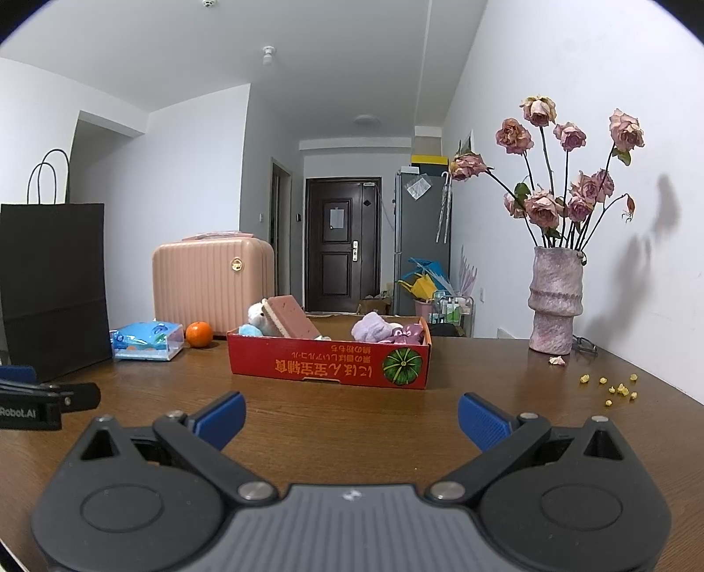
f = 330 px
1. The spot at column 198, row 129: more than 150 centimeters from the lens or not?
Yes
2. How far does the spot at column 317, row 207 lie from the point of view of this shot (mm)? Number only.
4908
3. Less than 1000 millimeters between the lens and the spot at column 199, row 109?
No
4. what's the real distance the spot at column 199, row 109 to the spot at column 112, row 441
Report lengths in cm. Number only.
373.3
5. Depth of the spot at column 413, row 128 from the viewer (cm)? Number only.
381.3
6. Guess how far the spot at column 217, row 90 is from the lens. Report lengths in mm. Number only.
2582
